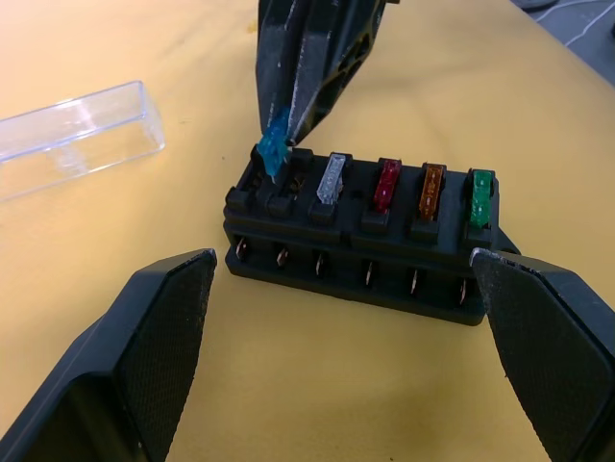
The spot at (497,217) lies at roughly 123 millimeters from the camera.
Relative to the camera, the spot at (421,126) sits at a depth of 193 millimeters.
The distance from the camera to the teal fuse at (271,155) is 131 millimeters.
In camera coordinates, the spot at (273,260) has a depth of 147 millimeters.
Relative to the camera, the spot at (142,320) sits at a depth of 65 millimeters.
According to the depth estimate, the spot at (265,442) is 112 millimeters from the camera.
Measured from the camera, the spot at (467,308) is 127 millimeters away.
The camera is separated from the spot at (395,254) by 126 millimeters.
